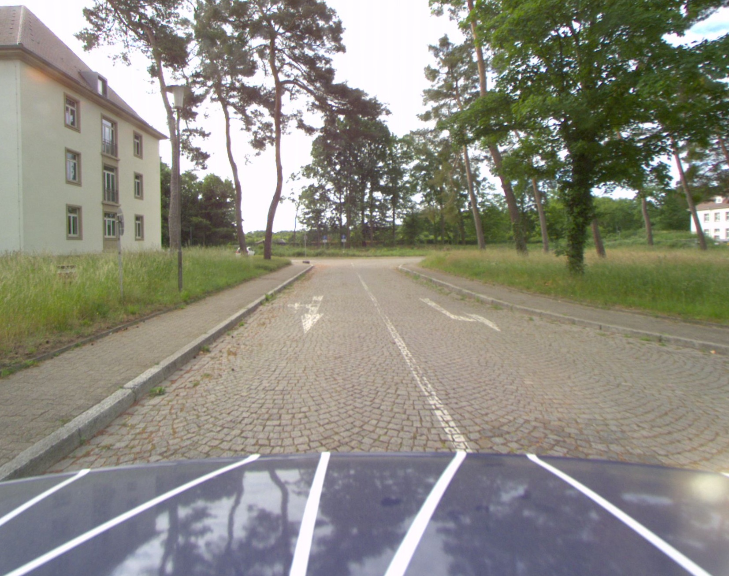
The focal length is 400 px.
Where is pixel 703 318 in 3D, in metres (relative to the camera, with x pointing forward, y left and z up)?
(7.97, -6.03, -0.51)

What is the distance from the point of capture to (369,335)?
23.9 ft

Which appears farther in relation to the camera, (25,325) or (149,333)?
(149,333)

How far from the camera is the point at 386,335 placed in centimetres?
733

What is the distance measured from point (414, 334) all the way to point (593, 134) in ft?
25.5

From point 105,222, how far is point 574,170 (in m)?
29.0

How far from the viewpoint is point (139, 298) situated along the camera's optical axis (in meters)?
8.66

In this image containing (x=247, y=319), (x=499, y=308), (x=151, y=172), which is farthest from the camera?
(x=151, y=172)

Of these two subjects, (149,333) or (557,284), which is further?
(557,284)

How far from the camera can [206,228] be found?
250ft

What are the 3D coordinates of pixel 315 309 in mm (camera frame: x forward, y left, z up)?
(10313, 1331, -532)

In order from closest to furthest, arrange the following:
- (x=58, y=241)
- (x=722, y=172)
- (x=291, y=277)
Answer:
(x=291, y=277)
(x=58, y=241)
(x=722, y=172)

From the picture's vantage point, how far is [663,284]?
381 inches

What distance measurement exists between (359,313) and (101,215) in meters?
25.8

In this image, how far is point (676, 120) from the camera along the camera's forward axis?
34.3ft

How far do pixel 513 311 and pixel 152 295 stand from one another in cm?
877

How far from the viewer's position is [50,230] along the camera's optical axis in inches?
852

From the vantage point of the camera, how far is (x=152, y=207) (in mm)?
33973

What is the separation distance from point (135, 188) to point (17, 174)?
468 inches

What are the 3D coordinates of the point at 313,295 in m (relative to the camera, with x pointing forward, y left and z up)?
(12.92, 1.73, -0.22)

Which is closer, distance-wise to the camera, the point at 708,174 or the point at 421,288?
the point at 421,288

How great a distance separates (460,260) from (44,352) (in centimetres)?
1746

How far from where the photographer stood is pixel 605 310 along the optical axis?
9433 mm
